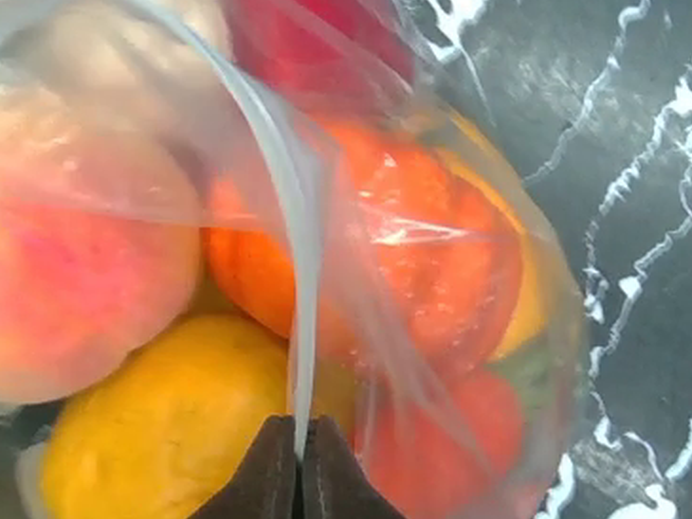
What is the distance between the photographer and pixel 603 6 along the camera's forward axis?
1.004ft

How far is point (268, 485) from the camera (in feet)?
0.35

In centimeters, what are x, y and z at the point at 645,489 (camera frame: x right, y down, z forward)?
(11.7, 9.1, 32.1)

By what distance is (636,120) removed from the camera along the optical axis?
30.8 centimetres

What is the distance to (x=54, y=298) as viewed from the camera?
18.9 cm

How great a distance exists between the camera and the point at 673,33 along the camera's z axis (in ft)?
0.99

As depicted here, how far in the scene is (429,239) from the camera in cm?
20.2

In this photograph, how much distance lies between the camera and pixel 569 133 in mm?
312

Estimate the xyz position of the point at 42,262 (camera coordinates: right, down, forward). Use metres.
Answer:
(-0.070, 0.001, 0.188)

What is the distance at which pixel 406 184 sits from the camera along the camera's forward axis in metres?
0.20

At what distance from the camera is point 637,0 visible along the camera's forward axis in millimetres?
304
